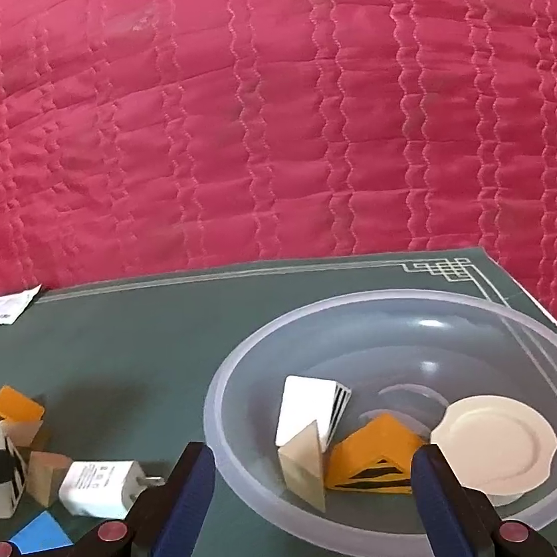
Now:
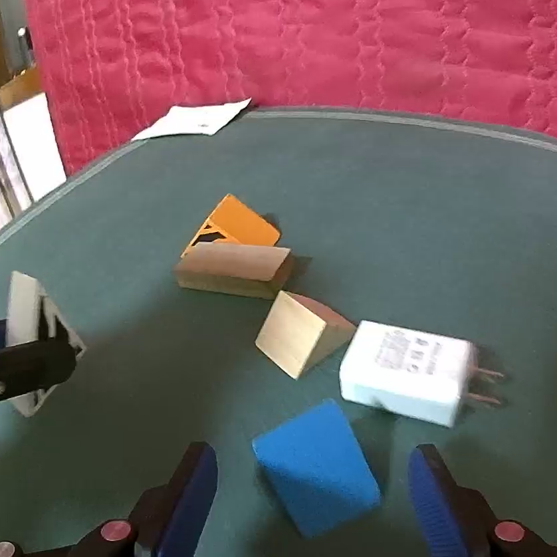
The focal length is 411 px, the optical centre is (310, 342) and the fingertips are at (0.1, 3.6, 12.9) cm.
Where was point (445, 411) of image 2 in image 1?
[120, 509]
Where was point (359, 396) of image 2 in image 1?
[77, 511]
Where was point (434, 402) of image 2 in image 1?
[112, 505]
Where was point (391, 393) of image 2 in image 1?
[89, 504]
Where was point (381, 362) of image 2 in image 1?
[78, 486]
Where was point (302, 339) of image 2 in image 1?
[45, 482]
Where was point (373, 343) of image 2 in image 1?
[76, 475]
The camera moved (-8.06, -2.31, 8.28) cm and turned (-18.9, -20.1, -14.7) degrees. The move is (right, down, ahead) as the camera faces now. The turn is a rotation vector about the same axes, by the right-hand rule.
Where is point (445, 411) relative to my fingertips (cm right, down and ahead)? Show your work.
In image 1: (120, 509)
Lens distortion: too large to triangulate
Estimated depth ≈ 13.2 cm
Right of the camera ≈ 4.5 cm
Down from the camera ≈ 2.3 cm
Offset = (right, down, depth) - fingertips = (4.5, 2.3, 13.2) - (0.1, 3.6, 12.9) = (4.4, -1.3, 0.3) cm
Is that point where the fingertips would close? maybe
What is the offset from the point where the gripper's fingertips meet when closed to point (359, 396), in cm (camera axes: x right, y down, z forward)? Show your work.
In image 1: (77, 511)
Lens distortion: too large to triangulate
Estimated depth ≈ 14.7 cm
Right of the camera = (x - centre x) · depth / focal length = (359 - 310) · 14.7 / 411 = 1.8 cm
Down from the camera = (y - centre y) · depth / focal length = (396 - 342) · 14.7 / 411 = 1.9 cm
Offset = (right, down, depth) - fingertips = (1.8, 1.9, 14.7) - (0.1, 3.6, 12.9) = (1.7, -1.7, 1.8) cm
Is that point where the fingertips would close? no
